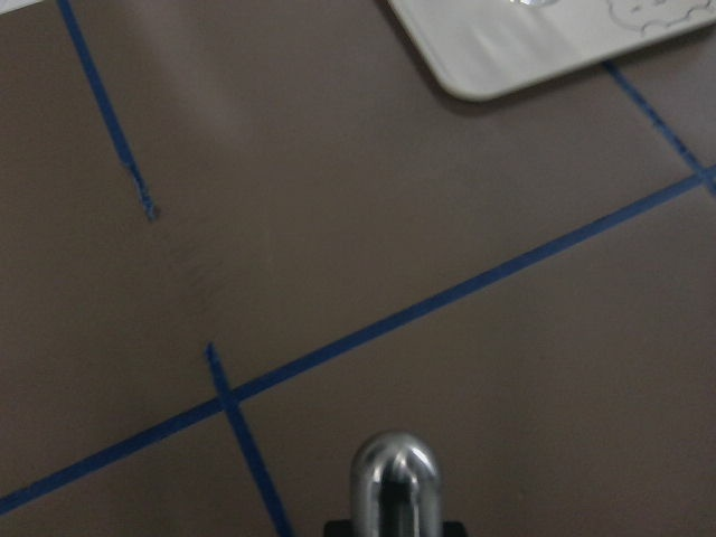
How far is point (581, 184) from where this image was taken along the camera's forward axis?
364 mm

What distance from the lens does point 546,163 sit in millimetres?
367

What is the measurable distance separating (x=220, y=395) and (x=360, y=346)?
9.3 cm

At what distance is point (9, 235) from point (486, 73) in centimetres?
35.6

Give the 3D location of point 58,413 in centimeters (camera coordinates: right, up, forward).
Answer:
(-18.9, -8.9, 32.6)

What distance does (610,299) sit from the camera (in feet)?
1.127

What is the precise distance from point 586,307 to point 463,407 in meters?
0.106

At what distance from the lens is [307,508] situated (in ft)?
1.022

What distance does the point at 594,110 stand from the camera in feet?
1.240

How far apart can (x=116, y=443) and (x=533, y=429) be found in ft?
0.846

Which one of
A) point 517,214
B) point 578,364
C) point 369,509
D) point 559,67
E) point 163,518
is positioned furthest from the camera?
point 559,67

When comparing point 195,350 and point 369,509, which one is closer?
point 369,509

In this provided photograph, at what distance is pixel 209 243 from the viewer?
352 millimetres

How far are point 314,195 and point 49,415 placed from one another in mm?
221

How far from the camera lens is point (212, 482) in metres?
0.316

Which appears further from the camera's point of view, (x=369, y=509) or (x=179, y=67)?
(x=179, y=67)

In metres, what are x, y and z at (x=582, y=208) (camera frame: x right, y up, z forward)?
(0.154, 0.043, 0.359)

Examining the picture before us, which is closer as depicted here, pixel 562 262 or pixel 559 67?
pixel 562 262

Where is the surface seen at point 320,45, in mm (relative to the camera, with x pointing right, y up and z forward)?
(-29, 171, 393)

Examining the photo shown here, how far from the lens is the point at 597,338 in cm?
33.7

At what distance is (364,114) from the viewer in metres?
0.378

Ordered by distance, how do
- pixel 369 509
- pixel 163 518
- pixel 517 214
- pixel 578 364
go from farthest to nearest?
pixel 517 214, pixel 578 364, pixel 163 518, pixel 369 509

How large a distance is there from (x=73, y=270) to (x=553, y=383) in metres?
0.323
